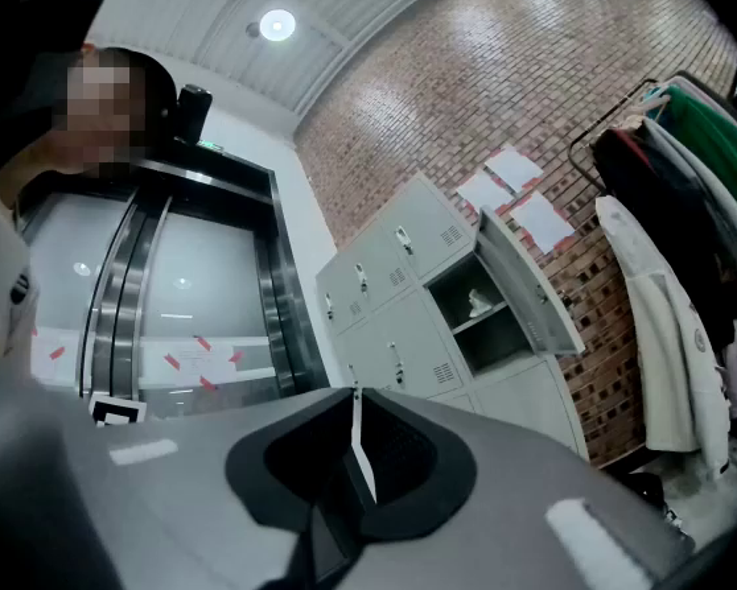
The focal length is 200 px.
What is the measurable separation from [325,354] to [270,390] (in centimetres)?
36.5

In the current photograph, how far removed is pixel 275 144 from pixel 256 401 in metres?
3.285

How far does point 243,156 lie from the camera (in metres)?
1.644

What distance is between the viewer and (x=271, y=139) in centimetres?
239.9

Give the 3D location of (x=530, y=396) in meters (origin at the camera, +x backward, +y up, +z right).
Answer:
(-0.513, -0.327, 0.526)

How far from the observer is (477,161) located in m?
1.007

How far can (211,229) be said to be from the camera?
3.896 ft

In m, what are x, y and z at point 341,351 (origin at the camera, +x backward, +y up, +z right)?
(-1.087, -0.319, -0.149)

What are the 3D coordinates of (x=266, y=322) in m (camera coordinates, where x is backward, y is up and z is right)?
(-1.146, -0.176, -0.636)

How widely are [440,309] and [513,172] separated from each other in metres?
0.906

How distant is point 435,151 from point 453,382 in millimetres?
1429

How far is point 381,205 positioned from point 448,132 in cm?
73.3

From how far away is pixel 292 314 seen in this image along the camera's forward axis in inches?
43.80

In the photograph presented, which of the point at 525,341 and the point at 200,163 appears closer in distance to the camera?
the point at 525,341

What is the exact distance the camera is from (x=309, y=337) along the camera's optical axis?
1.052m

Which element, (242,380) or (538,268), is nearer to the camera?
(538,268)

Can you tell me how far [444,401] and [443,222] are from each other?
27.83 inches

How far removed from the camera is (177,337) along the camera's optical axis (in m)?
0.745

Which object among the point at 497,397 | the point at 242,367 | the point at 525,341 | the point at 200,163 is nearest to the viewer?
the point at 497,397

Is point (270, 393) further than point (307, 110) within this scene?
No

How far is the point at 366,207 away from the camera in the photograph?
1.603m

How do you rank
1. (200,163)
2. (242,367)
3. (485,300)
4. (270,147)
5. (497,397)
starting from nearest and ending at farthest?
1. (497,397)
2. (485,300)
3. (242,367)
4. (200,163)
5. (270,147)

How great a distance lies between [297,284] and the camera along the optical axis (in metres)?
1.201
